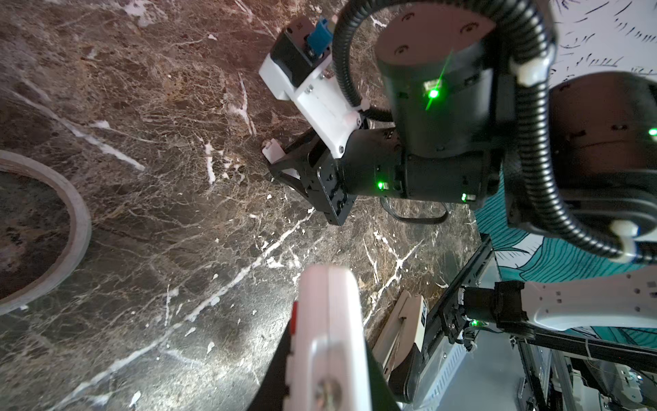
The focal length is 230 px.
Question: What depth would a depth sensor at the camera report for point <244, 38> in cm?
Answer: It's roughly 28.1 cm from the lens.

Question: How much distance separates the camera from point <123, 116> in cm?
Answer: I'd estimate 19.4 cm.

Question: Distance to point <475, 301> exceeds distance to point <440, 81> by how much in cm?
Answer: Roughly 37.4 cm farther from the camera.

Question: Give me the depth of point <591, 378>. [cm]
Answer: I'd say 102.1 cm.

